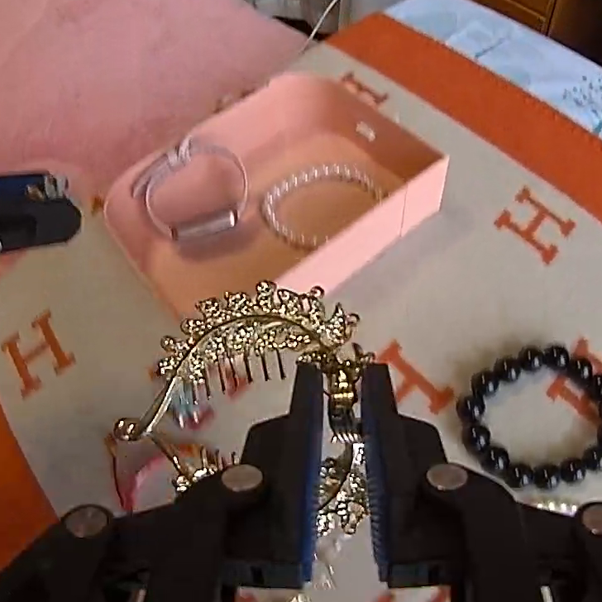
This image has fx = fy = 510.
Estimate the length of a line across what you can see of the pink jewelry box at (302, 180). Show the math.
Actual size ≈ 18.5 cm
Edges: (150, 283), (392, 121)
Size in pixels = √((392 - 150)² + (283 - 121)²) = 291 px
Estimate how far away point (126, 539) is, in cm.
6.7
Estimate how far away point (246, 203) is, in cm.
32.7
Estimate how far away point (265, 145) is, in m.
0.36
